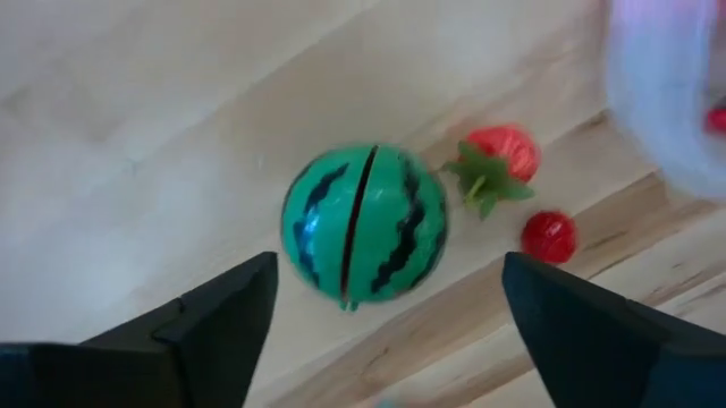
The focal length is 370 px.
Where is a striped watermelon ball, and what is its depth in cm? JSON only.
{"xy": [364, 209], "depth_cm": 11.7}
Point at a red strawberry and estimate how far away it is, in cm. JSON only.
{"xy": [550, 231], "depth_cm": 17.2}
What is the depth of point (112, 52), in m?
0.138
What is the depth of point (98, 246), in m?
0.166
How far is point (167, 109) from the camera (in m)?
0.147
